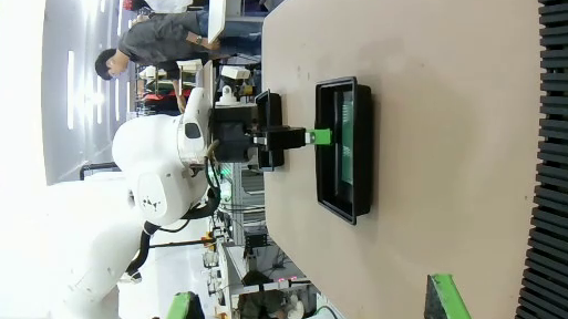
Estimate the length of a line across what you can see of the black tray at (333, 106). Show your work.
True size ≈ 19.7 cm
Edge pixels: (343, 79), (343, 218)
Size in the image = 218 - 79 = 139 px
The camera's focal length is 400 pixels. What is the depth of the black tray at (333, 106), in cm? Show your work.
Depth = focal length * true size / size in the image = 400 * 19.7 / 139 = 56.7 cm
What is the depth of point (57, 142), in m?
3.864
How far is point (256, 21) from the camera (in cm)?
207.3
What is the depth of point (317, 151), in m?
0.623
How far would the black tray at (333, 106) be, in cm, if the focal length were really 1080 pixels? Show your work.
Depth = focal length * true size / size in the image = 1080 * 19.7 / 139 = 153.1 cm
